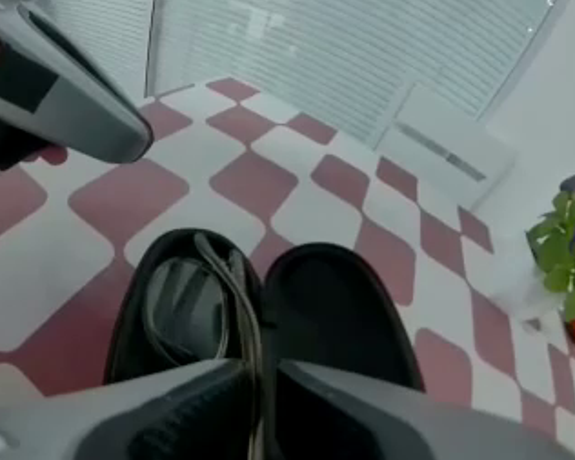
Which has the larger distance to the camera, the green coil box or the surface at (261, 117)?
green coil box not visible
Any empty lid in view? Answer yes or no.
yes
